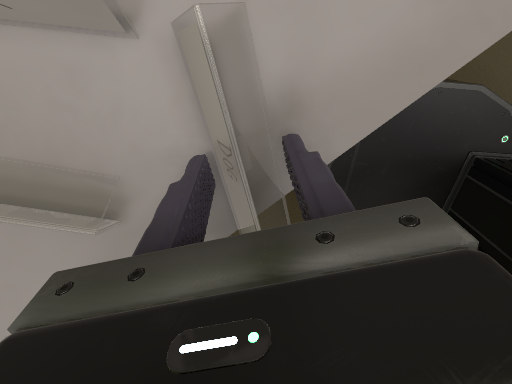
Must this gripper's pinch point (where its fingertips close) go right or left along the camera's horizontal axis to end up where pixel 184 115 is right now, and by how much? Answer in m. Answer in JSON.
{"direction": "left", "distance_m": 0.045}

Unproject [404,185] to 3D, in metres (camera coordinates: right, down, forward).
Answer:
(0.437, -0.019, 0.805)

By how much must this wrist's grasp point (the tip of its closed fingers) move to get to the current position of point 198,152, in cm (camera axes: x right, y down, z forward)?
(-3.8, -0.9, 2.3)

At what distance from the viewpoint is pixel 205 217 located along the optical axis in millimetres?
147

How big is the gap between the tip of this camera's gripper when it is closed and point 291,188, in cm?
5.7

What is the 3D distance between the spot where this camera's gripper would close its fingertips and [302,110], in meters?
0.055

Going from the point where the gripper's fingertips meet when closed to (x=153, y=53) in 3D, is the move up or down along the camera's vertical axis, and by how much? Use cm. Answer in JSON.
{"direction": "up", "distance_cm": 6.7}

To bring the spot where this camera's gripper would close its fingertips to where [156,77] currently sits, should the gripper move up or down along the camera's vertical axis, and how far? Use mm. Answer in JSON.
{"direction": "up", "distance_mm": 55}

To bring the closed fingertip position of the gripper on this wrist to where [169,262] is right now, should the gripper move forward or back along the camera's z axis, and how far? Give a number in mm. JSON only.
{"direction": "back", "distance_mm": 110}

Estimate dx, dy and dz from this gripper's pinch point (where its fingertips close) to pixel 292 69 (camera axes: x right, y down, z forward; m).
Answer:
(0.030, -0.061, -0.003)

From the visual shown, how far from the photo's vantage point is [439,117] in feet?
2.330

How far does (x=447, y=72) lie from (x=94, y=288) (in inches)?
9.16

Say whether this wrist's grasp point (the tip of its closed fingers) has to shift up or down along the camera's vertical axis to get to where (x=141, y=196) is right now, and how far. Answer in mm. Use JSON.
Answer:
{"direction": "down", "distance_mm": 24}

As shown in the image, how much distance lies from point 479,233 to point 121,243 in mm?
858

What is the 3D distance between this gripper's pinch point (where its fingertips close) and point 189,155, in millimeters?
51

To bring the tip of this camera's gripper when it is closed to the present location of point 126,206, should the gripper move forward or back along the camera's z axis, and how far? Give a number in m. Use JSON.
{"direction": "forward", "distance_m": 0.044}

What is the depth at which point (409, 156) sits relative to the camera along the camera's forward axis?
2.496 ft

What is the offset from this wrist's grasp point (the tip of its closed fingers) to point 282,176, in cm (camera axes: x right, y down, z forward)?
(2.7, 0.8, 3.5)

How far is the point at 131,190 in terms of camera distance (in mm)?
221

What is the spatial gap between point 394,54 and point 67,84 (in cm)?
21.6
